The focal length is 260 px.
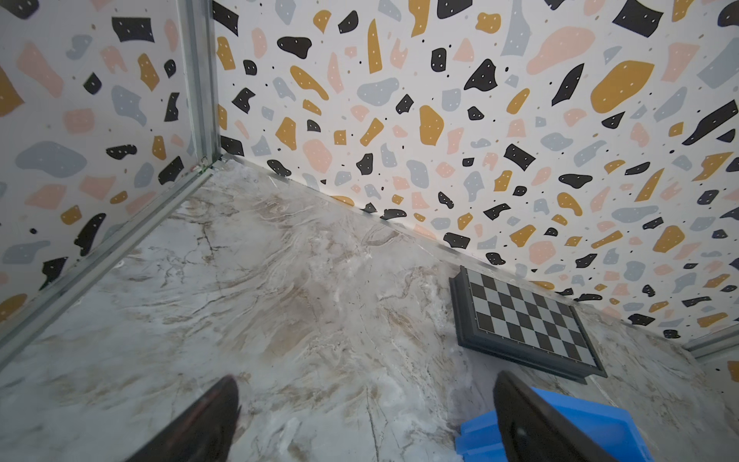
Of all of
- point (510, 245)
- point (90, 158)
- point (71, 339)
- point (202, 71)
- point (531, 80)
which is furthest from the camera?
point (510, 245)

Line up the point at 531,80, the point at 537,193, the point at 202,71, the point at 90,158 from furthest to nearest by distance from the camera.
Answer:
the point at 537,193
the point at 202,71
the point at 531,80
the point at 90,158

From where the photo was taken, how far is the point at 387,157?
474 millimetres

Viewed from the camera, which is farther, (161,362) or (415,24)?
(415,24)

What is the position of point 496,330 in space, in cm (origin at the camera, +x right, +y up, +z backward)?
(19.1, -14.2, -39.0)

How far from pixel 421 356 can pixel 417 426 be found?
0.08m

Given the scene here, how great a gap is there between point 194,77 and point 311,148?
0.644 ft

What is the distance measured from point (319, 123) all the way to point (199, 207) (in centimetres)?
22.9

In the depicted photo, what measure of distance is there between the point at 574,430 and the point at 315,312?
12.26 inches

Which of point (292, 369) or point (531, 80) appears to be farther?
point (531, 80)

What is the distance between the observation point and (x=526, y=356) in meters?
0.40

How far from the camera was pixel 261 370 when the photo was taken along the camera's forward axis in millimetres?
278

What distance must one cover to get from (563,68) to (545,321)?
36.0cm

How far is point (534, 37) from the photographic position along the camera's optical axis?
1.136 ft

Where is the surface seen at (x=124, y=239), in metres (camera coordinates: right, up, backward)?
(-0.349, -0.012, -0.362)

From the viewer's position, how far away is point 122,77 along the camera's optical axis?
0.31m

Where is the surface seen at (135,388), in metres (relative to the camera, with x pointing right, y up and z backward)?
(-0.220, -0.137, -0.232)

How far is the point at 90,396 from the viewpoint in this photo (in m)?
0.22

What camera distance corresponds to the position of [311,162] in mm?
501

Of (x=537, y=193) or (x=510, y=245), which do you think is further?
(x=510, y=245)

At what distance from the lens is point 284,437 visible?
0.813 feet

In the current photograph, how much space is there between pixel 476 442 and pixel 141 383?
340mm

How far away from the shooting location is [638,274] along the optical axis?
1.808 ft
